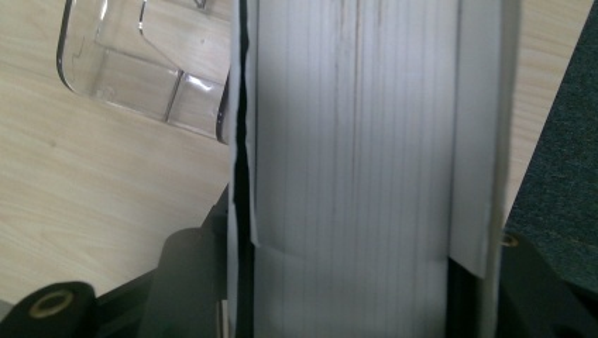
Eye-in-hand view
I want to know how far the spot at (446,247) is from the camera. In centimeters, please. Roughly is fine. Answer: The camera is 7 centimeters from the spot at (446,247).
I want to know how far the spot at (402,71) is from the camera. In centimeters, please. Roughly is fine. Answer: The camera is 6 centimeters from the spot at (402,71).
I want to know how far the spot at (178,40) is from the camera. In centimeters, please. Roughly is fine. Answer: The camera is 26 centimeters from the spot at (178,40).
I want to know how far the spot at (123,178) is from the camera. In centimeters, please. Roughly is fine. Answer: The camera is 27 centimeters from the spot at (123,178).
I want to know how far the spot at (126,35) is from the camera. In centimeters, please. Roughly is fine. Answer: The camera is 26 centimeters from the spot at (126,35).
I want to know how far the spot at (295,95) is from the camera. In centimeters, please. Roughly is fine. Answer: The camera is 6 centimeters from the spot at (295,95).
